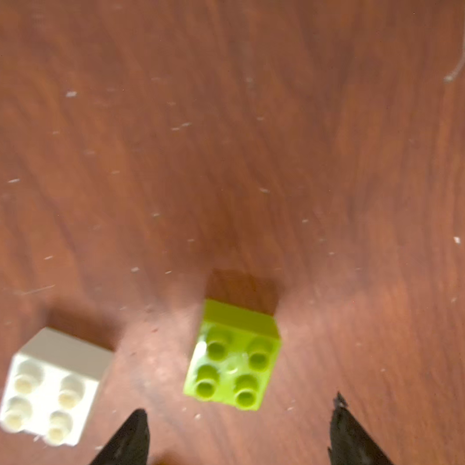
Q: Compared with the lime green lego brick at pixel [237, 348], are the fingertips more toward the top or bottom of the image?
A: The fingertips are closer to the bottom edge than the lime green lego brick at pixel [237, 348].
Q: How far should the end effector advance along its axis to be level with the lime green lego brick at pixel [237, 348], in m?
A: I'd say 0.02 meters.
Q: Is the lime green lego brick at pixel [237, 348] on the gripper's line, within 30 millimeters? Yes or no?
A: Yes.
